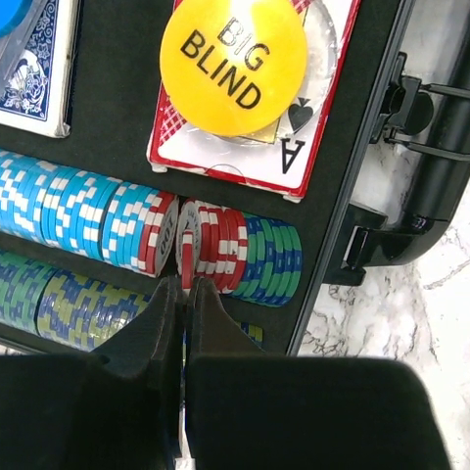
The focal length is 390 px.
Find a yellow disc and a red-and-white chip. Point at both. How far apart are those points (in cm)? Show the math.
Yellow disc: pixel (234, 54), depth ≈ 12.7 cm
Red-and-white chip: pixel (188, 257), depth ≈ 13.2 cm
Gap across the image ≈ 6.9 cm
Depth gap = 13.2 - 12.7 = 0.5 cm
Straight-line distance = sqrt(gap across the image^2 + depth gap^2) = sqrt(6.9^2 + 0.5^2) = 6.9 cm
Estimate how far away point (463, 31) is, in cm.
17.6
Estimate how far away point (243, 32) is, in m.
0.12
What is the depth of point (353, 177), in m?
0.15
